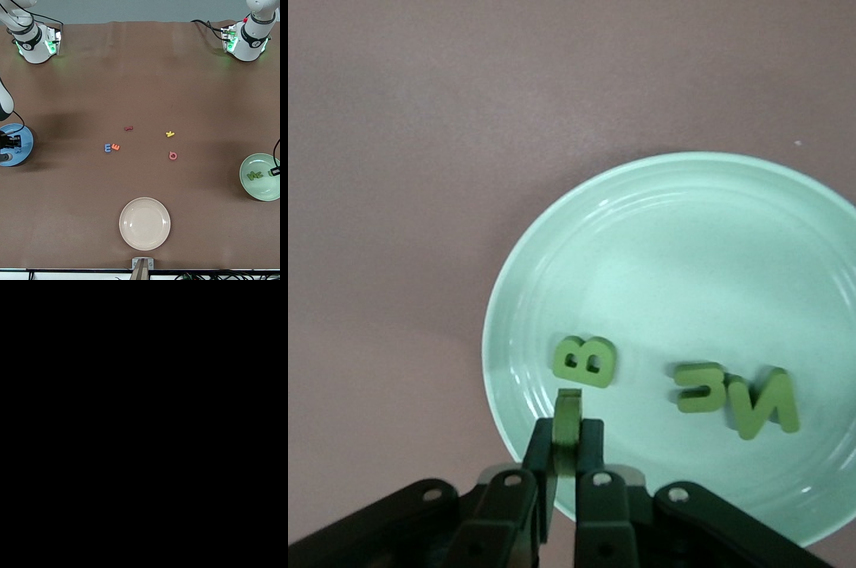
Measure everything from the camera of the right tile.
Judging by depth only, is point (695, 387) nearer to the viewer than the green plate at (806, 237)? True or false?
false
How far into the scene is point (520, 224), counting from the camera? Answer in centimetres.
about 23.8 centimetres
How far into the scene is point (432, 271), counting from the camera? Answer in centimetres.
about 25.5 centimetres
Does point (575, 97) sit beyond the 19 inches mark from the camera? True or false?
false
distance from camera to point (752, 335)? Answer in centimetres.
about 21.8 centimetres
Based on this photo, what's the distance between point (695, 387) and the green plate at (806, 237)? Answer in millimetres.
about 90 millimetres
